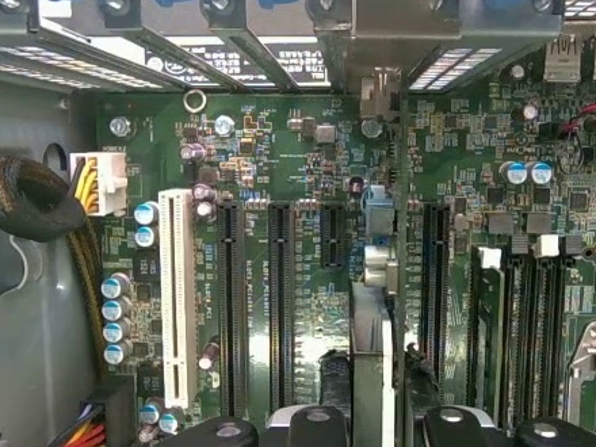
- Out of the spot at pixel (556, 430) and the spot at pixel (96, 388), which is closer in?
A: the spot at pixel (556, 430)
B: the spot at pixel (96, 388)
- A
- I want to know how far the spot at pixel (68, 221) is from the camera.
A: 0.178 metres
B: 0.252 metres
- A
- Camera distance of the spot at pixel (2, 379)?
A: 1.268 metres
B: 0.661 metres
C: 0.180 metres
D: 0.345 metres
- C
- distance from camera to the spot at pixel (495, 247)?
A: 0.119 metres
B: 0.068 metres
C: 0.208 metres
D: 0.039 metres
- C
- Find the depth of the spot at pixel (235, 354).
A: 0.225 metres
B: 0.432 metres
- A
